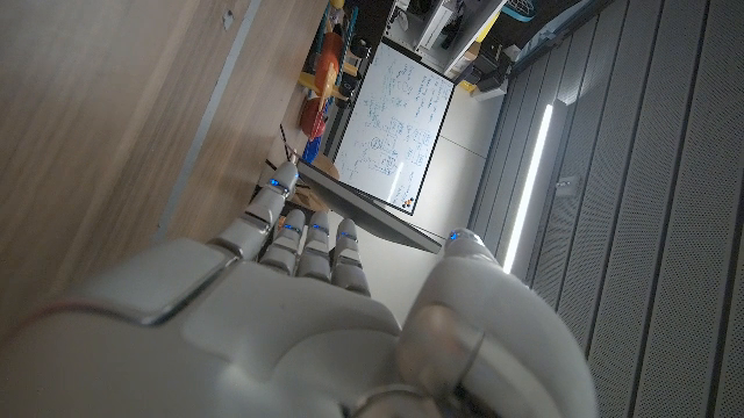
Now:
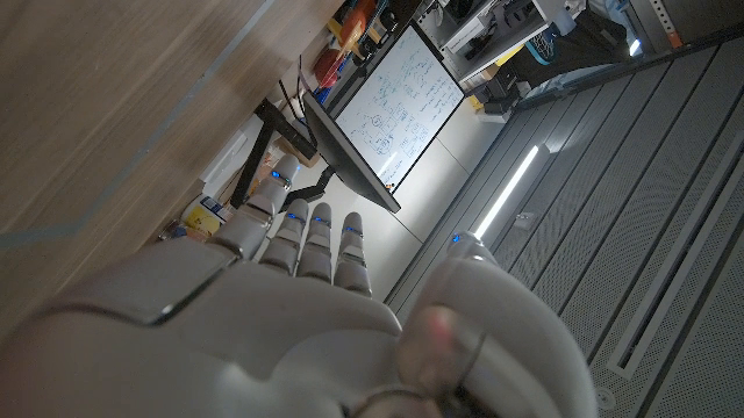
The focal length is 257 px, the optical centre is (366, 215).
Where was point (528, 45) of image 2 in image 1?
[504, 10]
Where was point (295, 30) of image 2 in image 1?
[265, 106]
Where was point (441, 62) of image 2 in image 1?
[420, 62]
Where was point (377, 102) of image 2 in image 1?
[370, 126]
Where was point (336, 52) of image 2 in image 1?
[316, 102]
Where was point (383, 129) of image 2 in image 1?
[384, 149]
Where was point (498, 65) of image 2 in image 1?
[479, 41]
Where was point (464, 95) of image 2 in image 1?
[454, 84]
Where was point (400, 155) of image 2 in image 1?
[409, 166]
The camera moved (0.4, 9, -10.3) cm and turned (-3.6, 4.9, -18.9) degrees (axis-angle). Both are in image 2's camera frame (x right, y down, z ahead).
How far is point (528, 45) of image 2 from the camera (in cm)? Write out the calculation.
Same point in image 1: (504, 10)
Lens distortion: small, but non-square pixels can throw off triangulation
Depth ~ 192.7 cm
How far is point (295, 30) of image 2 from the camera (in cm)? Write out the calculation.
Same point in image 1: (265, 106)
Lens distortion: small, but non-square pixels can throw off triangulation
Depth ~ 48.6 cm
